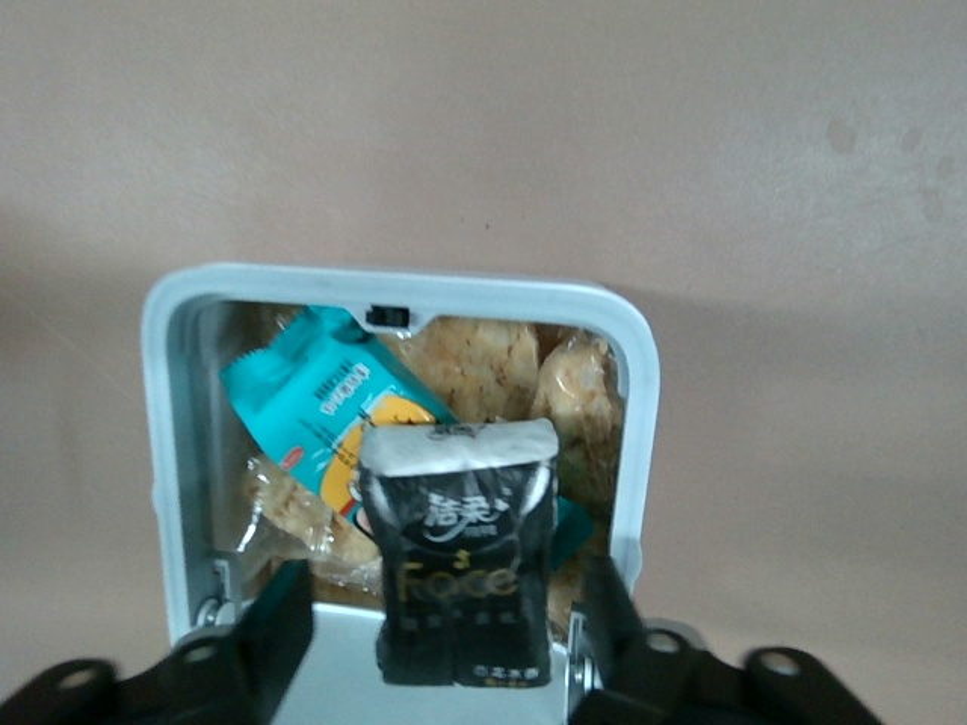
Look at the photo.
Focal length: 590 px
Prompt: depth check: the black foil packet at (461, 552) vs the teal wrapper at (325, 399), which is farther
Response: the teal wrapper

